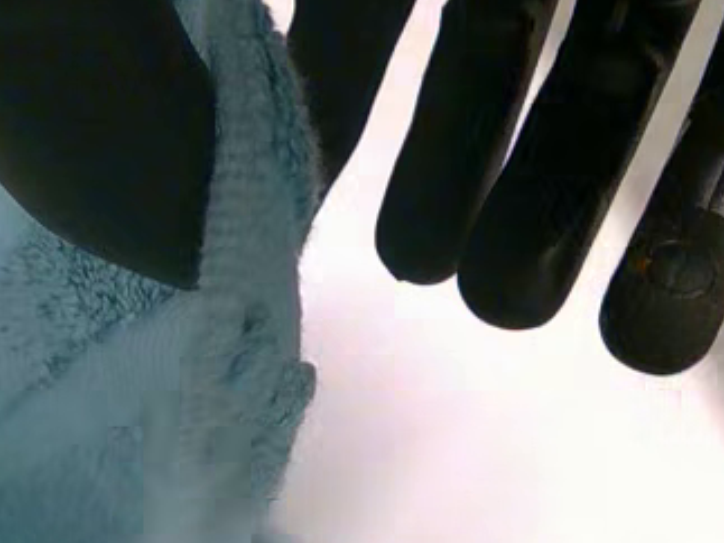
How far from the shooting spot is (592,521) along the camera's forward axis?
50.0 centimetres

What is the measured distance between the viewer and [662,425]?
1.940ft

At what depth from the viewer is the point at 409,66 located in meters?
0.566

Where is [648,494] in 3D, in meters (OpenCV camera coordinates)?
(0.183, 0.142, 0.547)

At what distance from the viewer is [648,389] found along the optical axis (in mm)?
601

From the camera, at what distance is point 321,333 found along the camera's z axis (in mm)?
433

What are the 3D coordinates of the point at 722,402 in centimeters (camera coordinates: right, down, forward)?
(27.2, 9.9, 65.1)

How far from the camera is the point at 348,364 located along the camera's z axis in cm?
43.5

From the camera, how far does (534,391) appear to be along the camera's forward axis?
51.7 cm

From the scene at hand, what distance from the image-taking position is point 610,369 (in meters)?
0.576

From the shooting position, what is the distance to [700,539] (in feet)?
1.842

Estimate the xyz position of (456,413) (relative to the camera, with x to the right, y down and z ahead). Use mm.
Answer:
(50, 76, 467)

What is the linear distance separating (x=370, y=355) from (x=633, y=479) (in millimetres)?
212
